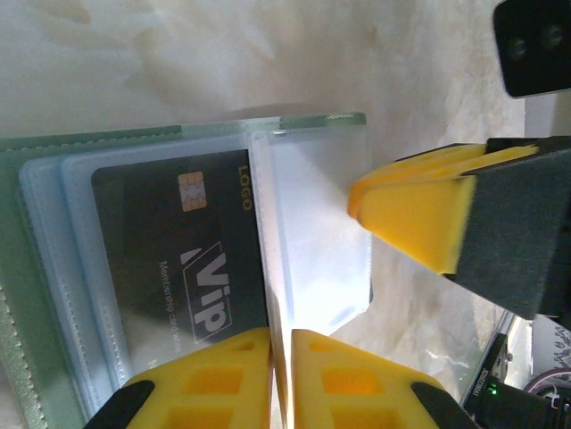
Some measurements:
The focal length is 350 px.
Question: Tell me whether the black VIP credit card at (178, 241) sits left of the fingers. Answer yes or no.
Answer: Yes

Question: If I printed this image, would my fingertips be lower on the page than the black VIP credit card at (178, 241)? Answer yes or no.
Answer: Yes

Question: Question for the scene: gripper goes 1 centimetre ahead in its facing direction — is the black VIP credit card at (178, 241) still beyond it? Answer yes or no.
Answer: Yes

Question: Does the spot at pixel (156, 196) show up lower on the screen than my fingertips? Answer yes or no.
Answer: No

